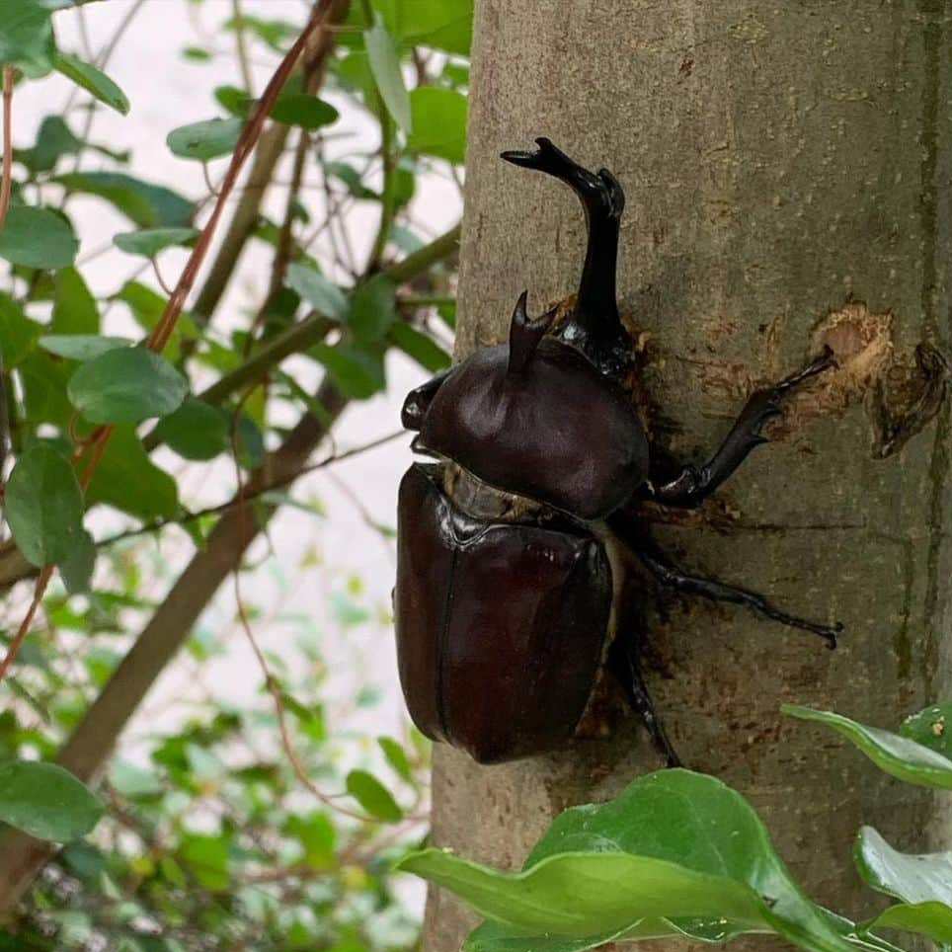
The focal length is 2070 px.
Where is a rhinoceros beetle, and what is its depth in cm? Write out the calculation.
Location: (544, 514)
Opposite edges: (497, 760), (612, 176)
Size in pixels = √((612 − 497)² + (760 − 176)²) = 595 px
Physical size ≈ 6.2 cm
Distance from the camera = focal length × physical size / size in pixels = 2070 × 6.2 / 595 = 21.6 cm
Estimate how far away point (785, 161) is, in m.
0.189
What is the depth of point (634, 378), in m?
0.202
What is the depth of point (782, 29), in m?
0.187
